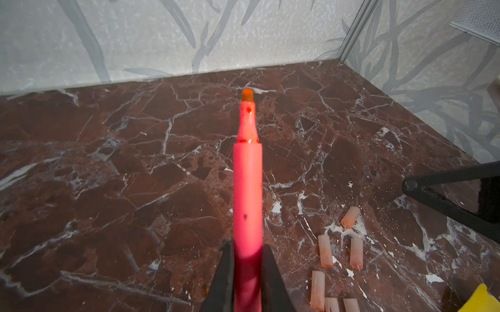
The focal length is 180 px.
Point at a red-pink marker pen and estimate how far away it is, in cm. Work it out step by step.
Position in the image: (247, 150)
Edge pixels: (233, 200), (262, 200)
Apparent span = 262 − 233 = 29 px
Physical span ≈ 1.3 cm
Depth = focal length × physical span ÷ apparent span = 180 × 1.3 ÷ 29 = 8.1 cm
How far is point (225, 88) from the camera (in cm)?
43.2
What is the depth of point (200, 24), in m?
0.41
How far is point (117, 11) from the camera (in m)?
0.33
